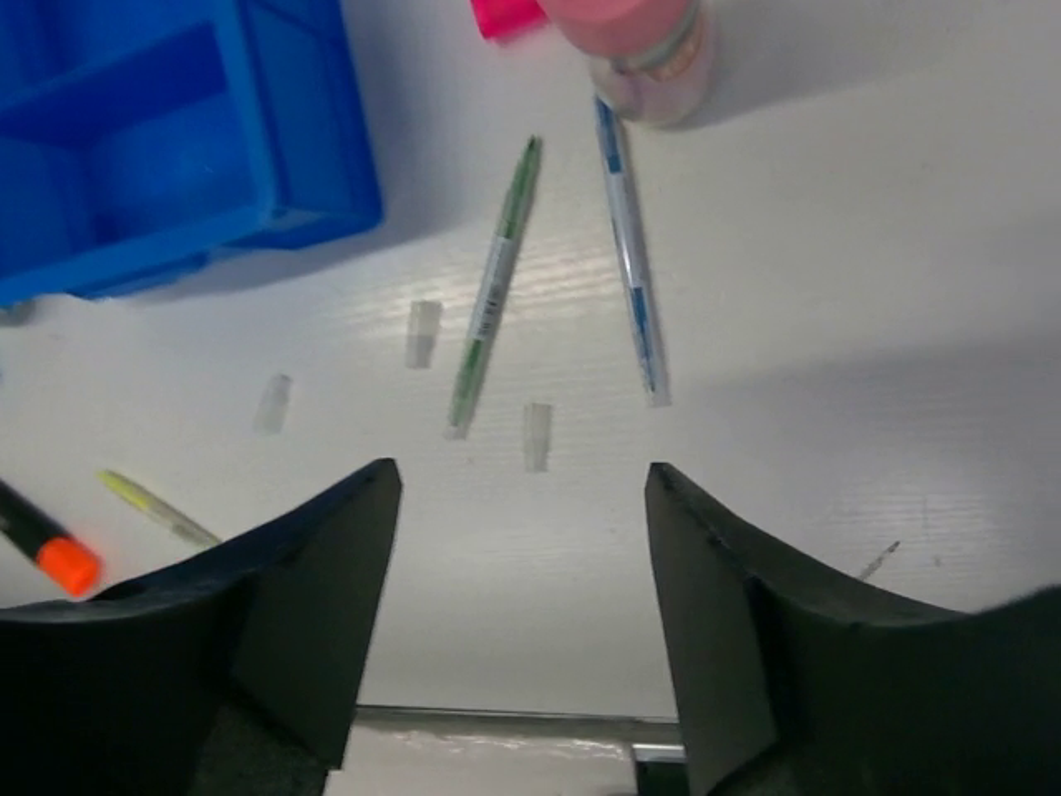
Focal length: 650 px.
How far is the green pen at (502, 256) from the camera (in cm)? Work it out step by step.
Physical size: about 14.7 cm
Edges: (454, 439), (535, 136)
Size in pixels = sqrt((535 - 454)^2 + (439 - 136)^2) = 314 px
Depth = focal length * physical size / size in pixels = 650 * 14.7 / 314 = 30.4 cm
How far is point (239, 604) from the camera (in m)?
0.07
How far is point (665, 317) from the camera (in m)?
0.28
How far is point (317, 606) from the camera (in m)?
0.10
